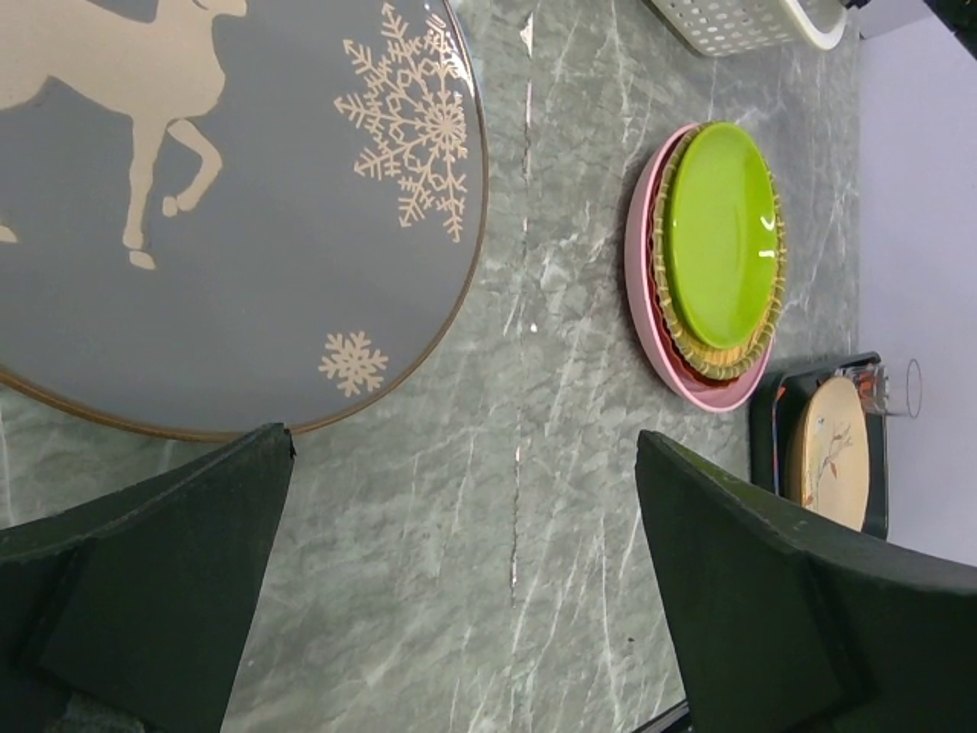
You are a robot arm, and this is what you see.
(1) To grab the pink plate at pixel (727, 397), do I steer left or right? Answer in a sentence.
Solution: Relative to my fingers, the pink plate at pixel (727, 397) is on my right.
(2) To grab the green plate at pixel (721, 228), do I steer left or right? Answer in a sentence.
Solution: Relative to my fingers, the green plate at pixel (721, 228) is on my right.
(3) What's the approach distance from the fingertips to the pink plate at pixel (727, 397)? Answer in a sentence.
Solution: In the gripper's forward direction, the gap from the tips to the pink plate at pixel (727, 397) measures 17.9 centimetres.
(4) What is the forward (approach-axis) distance from the jaw tips to the green plate at pixel (721, 228)? Answer in a sentence.
Solution: The forward offset of the green plate at pixel (721, 228) from the gripper's fingertips along the tool axis is 26.1 centimetres.
